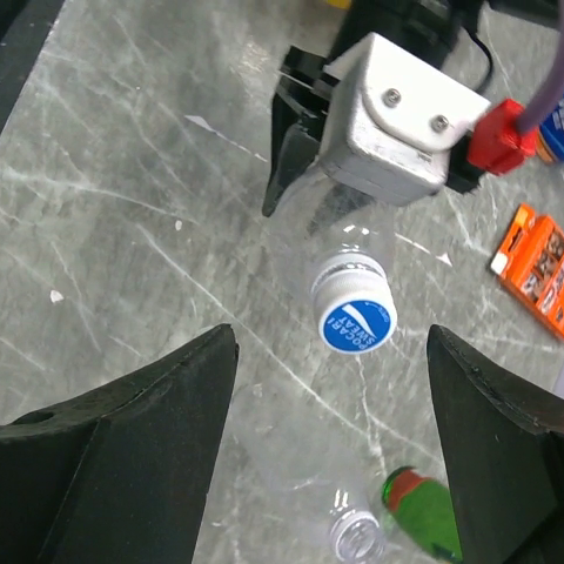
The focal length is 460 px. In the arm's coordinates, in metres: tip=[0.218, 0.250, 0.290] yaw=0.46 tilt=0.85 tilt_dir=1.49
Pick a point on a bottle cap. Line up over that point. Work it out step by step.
Bottle cap: pixel (354, 306)
Spot straight below the gripper: (310, 325)
Offset right in the picture ≈ 0.013 m
Offset up in the picture ≈ 0.007 m
Picture right, in the arm's axes = (cos(yaw), sin(yaw)) = (cos(0.46), sin(0.46)) = (0.896, 0.444)
Picture up, in the arm's axes = (-sin(yaw), cos(yaw)) = (-0.444, 0.896)
Move = offset right × picture right + offset up × picture up = 0.013 × (0.896, 0.444) + 0.007 × (-0.444, 0.896) = (0.009, 0.012) m
Target = tip + move = (0.218, 0.250) + (0.009, 0.012) = (0.227, 0.262) m
Distance to move = √(0.009² + 0.012²) = 0.015 m
Lined up before moving (within 0.02 m)? 0.015 < 0.02, so yes
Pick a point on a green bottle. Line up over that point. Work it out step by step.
Green bottle: pixel (420, 502)
Spot straight below the gripper: (310, 325)
Offset right in the picture ≈ 0.223 m
Offset up in the picture ≈ -0.280 m
Picture right, in the arm's axes = (cos(yaw), sin(yaw)) = (cos(0.46), sin(0.46)) = (0.896, 0.444)
Picture up, in the arm's axes = (-sin(yaw), cos(yaw)) = (-0.444, 0.896)
Move = offset right × picture right + offset up × picture up = 0.223 × (0.896, 0.444) + (-0.280) × (-0.444, 0.896) = (0.324, -0.152) m
Target = tip + move = (0.218, 0.250) + (0.324, -0.152) = (0.542, 0.098) m
Distance to move = √(0.324² + (-0.152)²) = 0.358 m
Lined up before moving (within 0.02 m)? 0.358 ≥ 0.02, so no
